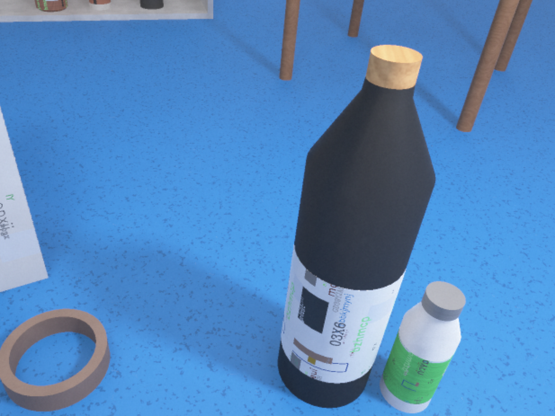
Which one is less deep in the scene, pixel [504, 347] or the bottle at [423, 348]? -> The bottle at [423, 348]
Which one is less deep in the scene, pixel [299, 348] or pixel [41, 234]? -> Pixel [299, 348]
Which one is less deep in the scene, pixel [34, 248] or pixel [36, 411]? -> Pixel [36, 411]
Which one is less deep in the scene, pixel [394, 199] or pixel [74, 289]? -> Pixel [394, 199]
